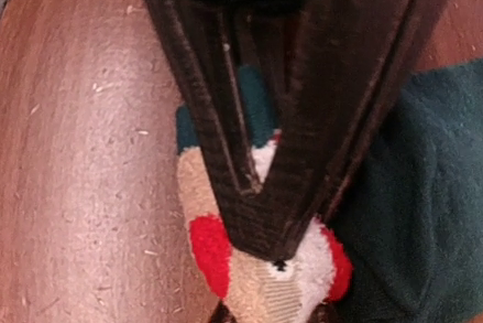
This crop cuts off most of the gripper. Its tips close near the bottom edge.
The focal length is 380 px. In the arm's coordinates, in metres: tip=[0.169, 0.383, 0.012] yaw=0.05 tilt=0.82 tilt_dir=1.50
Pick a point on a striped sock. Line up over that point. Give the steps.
Striped sock: pixel (281, 282)
Going straight down, the gripper lands at: (274, 310)
Offset right in the image ≈ -0.002 m
Offset up in the image ≈ 0.009 m
Image right, in the arm's axes = (cos(yaw), sin(yaw)) = (cos(0.05), sin(0.05)) = (0.999, 0.050)
Image up, in the arm's axes = (-sin(yaw), cos(yaw)) = (-0.050, 0.999)
Move = offset right × image right + offset up × image up = -0.002 × (0.999, 0.050) + 0.009 × (-0.050, 0.999) = (-0.002, 0.009) m
Target = tip + move = (0.169, 0.383) + (-0.002, 0.009) = (0.167, 0.392) m
Length of the move = √((-0.002)² + 0.009²) = 0.009 m
Lined up to begin with (within 0.02 m)? 0.009 < 0.02, so yes
